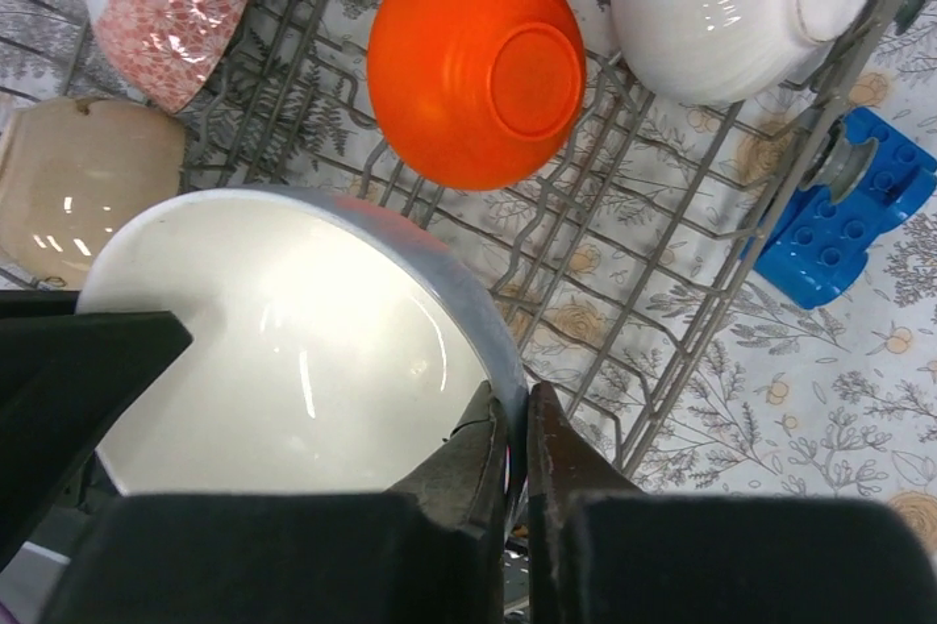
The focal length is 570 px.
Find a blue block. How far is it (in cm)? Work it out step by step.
Location: (812, 262)
Opposite edges: (787, 295), (903, 136)
Apparent span = √((903 − 787)² + (295 − 136)²) = 197 px
Actual span ≈ 9.6 cm
Distance = focal length × actual span ÷ apparent span = 570 × 9.6 ÷ 197 = 27.8 cm
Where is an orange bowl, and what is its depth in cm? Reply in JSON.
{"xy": [475, 59], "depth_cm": 23.2}
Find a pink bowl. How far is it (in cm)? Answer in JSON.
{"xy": [161, 38], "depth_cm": 26.3}
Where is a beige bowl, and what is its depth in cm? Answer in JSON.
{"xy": [87, 163], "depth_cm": 27.3}
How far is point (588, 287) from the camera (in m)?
0.331
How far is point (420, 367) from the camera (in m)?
0.178
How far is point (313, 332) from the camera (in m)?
0.177
